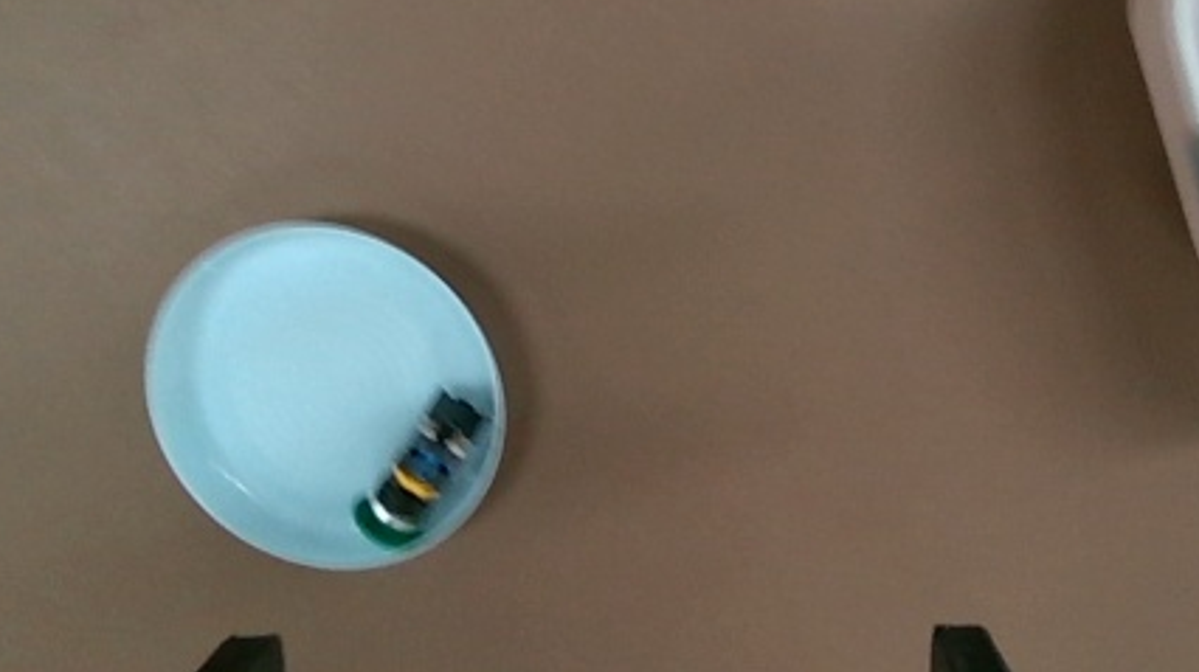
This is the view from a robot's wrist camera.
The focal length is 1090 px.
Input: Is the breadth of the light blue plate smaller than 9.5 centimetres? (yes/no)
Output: no
